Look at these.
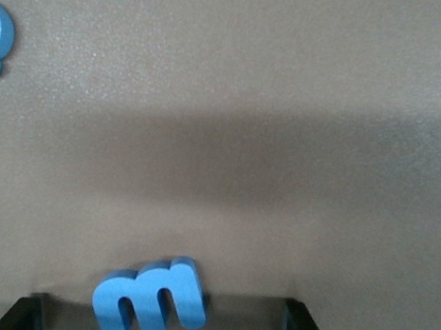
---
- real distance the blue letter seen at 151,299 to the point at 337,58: 10.0 centimeters
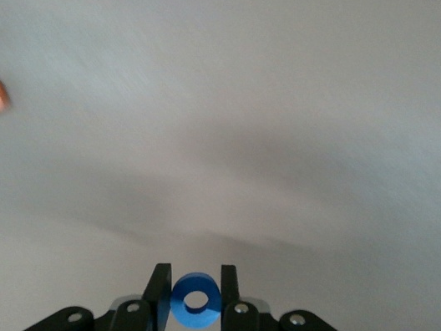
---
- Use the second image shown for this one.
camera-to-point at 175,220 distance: 21.9 centimeters
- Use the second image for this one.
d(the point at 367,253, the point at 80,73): 22.4 centimeters
